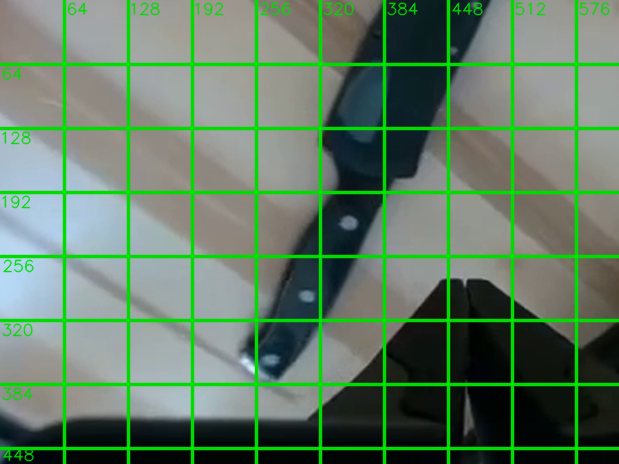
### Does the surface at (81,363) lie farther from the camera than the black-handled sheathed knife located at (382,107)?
yep

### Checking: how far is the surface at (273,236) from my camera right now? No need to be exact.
9 in

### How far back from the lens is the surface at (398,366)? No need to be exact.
3 in

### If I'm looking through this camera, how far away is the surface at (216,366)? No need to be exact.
10 in

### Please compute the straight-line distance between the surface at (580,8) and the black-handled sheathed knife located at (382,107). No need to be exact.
3 in

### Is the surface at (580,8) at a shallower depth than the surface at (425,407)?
nope

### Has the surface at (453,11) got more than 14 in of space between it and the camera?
nope

